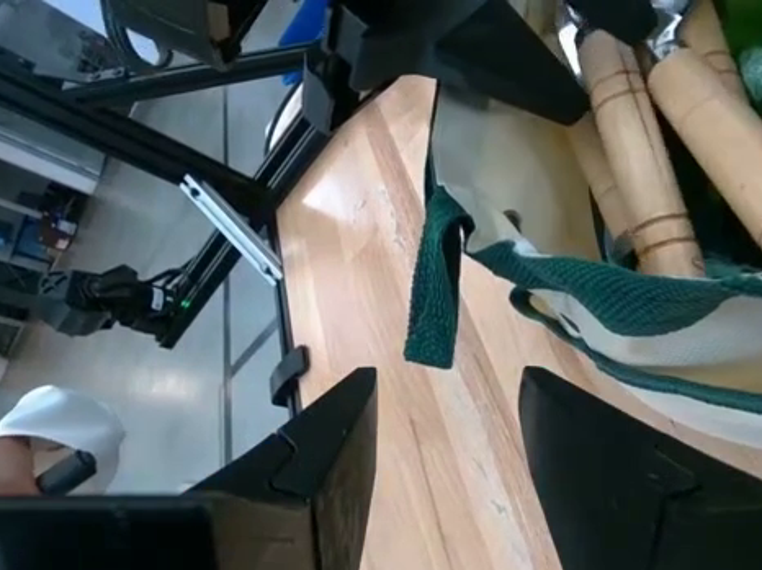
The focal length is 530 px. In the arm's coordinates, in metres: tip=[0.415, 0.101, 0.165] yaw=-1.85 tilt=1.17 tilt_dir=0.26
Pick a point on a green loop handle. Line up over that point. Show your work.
Green loop handle: pixel (439, 280)
Spot straight below the gripper: (755, 493)
Error right in the picture ≈ -0.013 m
Error up in the picture ≈ 0.040 m
Picture right, in the arm's axes = (cos(yaw), sin(yaw)) = (cos(-1.85), sin(-1.85)) = (-0.276, -0.961)
Picture up, in the arm's axes = (-sin(yaw), cos(yaw)) = (0.961, -0.276)
Move = error right × picture right + error up × picture up = -0.013 × (-0.276, -0.961) + 0.040 × (0.961, -0.276) = (0.042, 0.001) m
Goal = tip + move = (0.415, 0.101) + (0.042, 0.001) = (0.457, 0.102) m
Distance to move = √(0.042² + 0.001²) = 0.042 m
Lined up already (within 0.02 m)? 0.042 ≥ 0.02, so no
